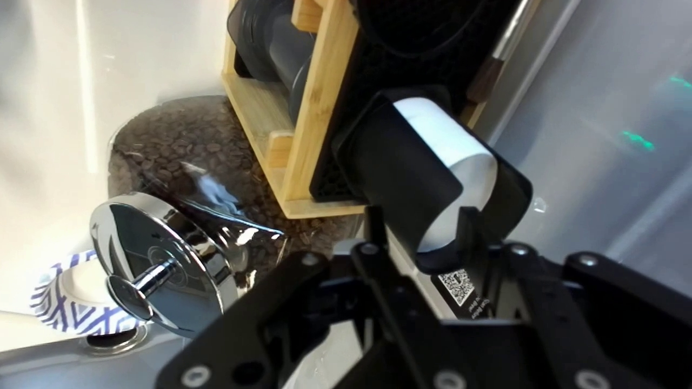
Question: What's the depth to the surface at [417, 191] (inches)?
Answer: 7.1 inches.

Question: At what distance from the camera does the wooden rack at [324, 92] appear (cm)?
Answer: 20.9 centimeters.

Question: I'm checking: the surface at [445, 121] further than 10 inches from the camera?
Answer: No.

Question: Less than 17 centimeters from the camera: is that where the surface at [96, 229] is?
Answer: No.

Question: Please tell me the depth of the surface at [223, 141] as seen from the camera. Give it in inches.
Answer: 12.2 inches.

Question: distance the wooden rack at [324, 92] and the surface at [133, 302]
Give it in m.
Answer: 0.206 meters.

